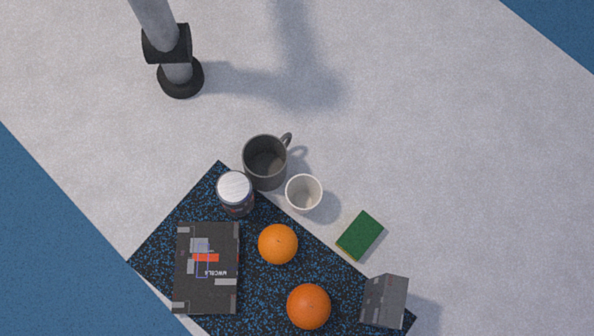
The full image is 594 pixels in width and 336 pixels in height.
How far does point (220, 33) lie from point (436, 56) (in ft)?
1.67

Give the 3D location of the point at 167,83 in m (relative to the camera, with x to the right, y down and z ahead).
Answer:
(-0.277, -0.181, 1.004)

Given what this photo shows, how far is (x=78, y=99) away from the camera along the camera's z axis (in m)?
1.02

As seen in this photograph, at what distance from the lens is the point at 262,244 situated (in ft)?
2.91

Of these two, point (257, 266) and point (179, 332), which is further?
point (179, 332)

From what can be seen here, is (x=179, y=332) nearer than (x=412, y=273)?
No

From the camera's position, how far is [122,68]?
1048 mm

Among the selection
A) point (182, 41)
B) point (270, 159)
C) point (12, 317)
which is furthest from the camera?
point (12, 317)

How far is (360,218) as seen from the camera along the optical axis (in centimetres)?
94.3

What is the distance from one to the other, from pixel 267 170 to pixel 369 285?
312mm

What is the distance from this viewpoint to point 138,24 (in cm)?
108.4

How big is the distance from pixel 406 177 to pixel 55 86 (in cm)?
79.1

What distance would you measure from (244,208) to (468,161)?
0.50 metres

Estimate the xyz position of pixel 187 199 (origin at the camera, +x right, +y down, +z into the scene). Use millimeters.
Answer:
(-226, 66, 966)

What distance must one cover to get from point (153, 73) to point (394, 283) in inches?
27.11

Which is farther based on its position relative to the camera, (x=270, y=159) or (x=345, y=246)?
(x=270, y=159)

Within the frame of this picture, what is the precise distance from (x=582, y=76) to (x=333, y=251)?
0.72 meters

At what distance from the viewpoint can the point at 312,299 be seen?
0.85 meters

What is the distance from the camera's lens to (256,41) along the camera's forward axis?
1085 millimetres

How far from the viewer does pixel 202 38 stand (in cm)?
108.1

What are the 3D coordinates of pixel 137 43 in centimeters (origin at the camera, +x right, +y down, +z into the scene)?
(-36.4, -28.4, 106.9)

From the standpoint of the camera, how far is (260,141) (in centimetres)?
93.0

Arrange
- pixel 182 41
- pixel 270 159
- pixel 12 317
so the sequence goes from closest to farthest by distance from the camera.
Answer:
pixel 182 41 → pixel 270 159 → pixel 12 317
